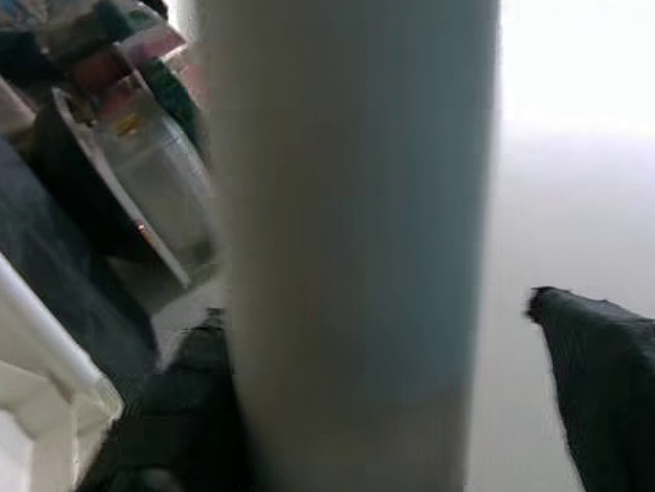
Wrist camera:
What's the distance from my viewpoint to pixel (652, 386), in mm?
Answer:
66 mm
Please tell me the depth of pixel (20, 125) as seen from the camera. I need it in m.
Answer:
1.035 m
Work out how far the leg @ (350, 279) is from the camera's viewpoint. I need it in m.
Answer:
0.059 m
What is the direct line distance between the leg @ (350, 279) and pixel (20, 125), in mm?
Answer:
1132 mm
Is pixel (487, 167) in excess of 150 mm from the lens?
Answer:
Nope
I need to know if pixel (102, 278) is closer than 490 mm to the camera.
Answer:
Nope
